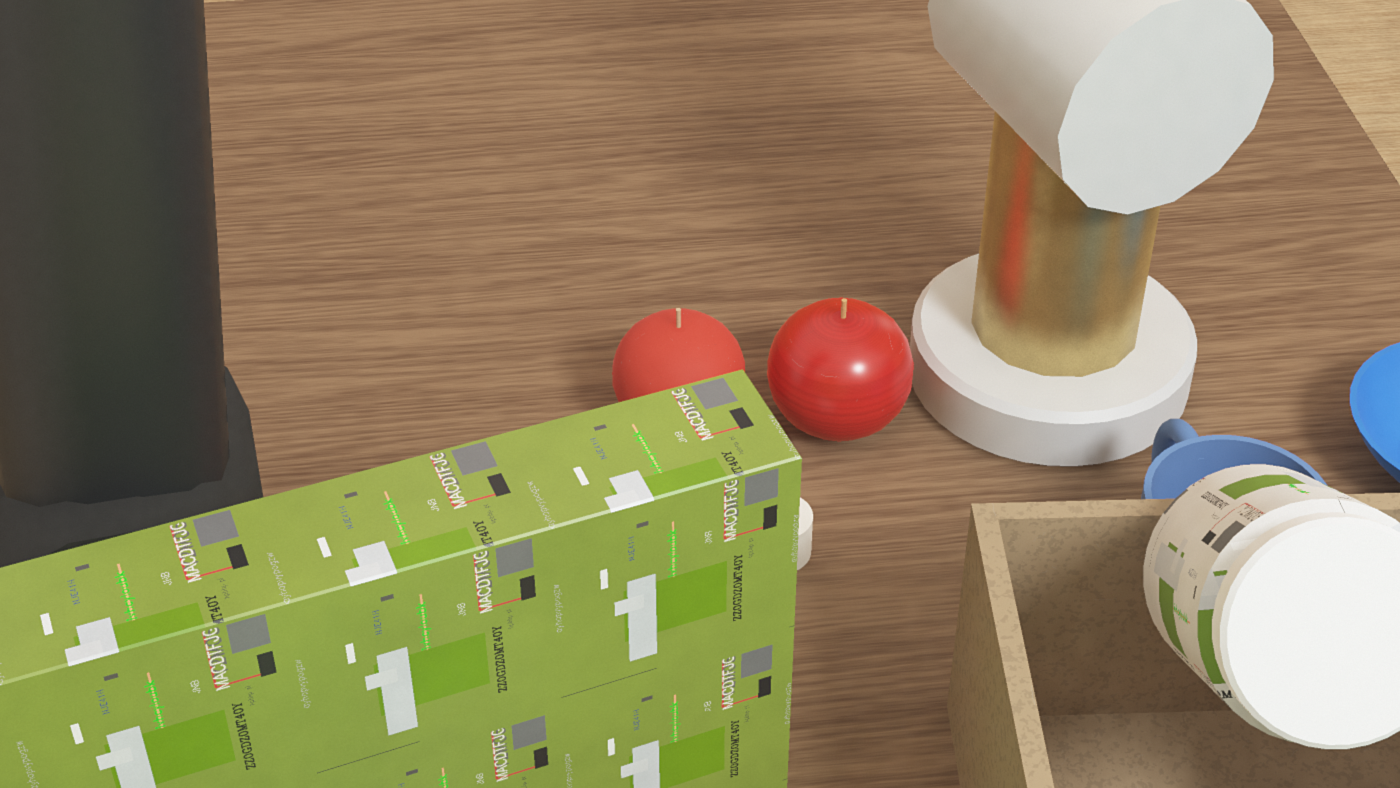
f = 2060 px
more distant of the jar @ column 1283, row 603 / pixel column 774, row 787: pixel column 774, row 787
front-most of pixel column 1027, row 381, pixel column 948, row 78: pixel column 1027, row 381
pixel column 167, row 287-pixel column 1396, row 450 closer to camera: pixel column 167, row 287
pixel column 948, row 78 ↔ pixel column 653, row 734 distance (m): 0.612
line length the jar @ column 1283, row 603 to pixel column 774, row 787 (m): 0.227
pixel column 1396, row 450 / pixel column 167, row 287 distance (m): 0.603
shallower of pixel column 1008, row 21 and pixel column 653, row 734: pixel column 653, row 734
